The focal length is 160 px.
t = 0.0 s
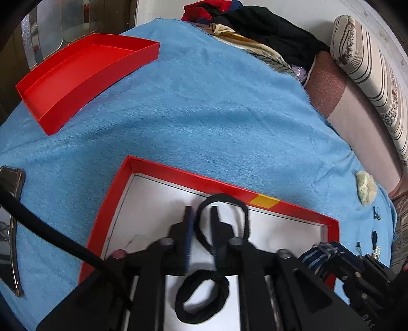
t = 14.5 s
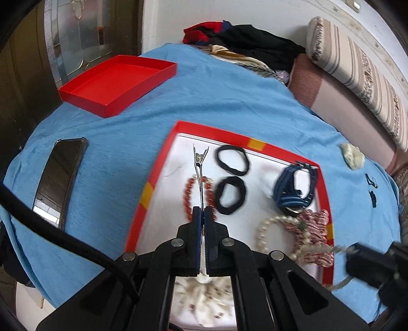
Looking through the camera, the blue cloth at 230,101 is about 31 cm away.
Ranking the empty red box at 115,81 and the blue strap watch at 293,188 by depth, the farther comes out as the empty red box.
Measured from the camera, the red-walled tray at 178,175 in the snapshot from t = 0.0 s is 12 cm away.
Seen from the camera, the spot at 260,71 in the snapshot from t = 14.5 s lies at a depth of 43 cm.
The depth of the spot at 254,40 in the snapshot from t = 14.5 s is 44 cm.
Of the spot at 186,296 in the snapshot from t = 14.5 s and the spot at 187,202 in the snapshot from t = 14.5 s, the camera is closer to the spot at 186,296 in the snapshot from t = 14.5 s.
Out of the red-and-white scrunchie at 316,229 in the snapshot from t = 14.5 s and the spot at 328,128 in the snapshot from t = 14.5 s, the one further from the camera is the spot at 328,128 in the snapshot from t = 14.5 s.
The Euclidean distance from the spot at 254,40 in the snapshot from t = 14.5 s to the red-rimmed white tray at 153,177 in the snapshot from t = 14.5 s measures 65 cm.
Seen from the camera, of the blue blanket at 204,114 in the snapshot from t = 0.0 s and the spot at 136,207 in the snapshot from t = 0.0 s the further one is the blue blanket at 204,114 in the snapshot from t = 0.0 s.
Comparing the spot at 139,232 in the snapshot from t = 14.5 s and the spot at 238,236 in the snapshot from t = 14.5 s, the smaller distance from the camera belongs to the spot at 139,232 in the snapshot from t = 14.5 s.
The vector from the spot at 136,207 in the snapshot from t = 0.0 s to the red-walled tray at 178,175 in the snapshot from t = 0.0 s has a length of 4 cm.
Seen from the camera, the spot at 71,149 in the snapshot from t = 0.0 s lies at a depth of 12 cm.
